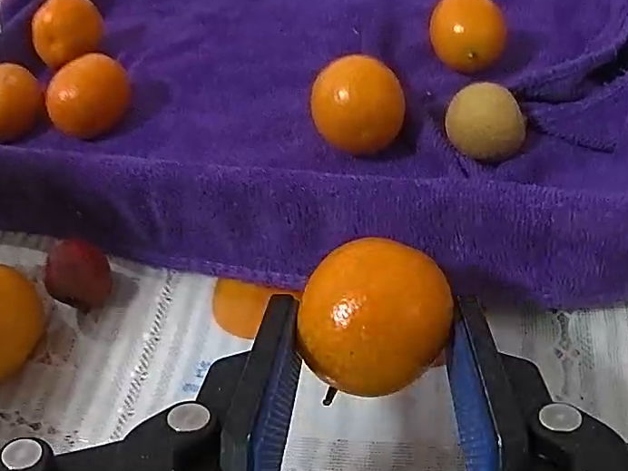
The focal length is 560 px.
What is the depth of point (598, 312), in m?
0.146
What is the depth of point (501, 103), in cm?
17.6
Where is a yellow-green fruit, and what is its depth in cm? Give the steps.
Position in the image: (481, 122)
Opposite edges: (466, 86), (502, 160)
Size in pixels = √((502 − 466)² + (160 − 86)²) = 82 px
Real size ≈ 2.7 cm
Depth = focal length × real size ÷ size in pixels = 560 × 2.7 ÷ 82 = 18.4 cm
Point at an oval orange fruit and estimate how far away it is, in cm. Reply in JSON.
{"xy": [375, 311], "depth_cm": 10.2}
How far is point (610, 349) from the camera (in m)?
0.137
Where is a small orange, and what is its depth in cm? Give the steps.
Position in the image: (355, 94)
Opposite edges: (357, 54), (357, 155)
Size in pixels = 155 − 54 = 101 px
Real size ≈ 3.4 cm
Depth = focal length × real size ÷ size in pixels = 560 × 3.4 ÷ 101 = 18.9 cm
